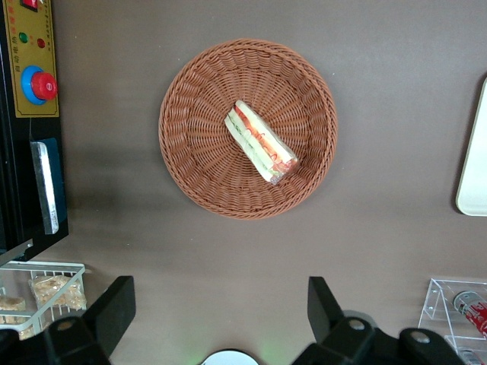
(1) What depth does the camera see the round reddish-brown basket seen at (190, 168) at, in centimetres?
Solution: 53.4
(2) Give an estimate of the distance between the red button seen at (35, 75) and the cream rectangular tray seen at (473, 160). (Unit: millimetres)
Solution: 744
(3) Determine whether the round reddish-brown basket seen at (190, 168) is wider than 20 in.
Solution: no
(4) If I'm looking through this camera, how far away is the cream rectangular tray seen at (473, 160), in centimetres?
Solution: 52.3
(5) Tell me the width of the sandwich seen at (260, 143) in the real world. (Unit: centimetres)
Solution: 5.3
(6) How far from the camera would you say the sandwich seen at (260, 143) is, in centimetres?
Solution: 44.5
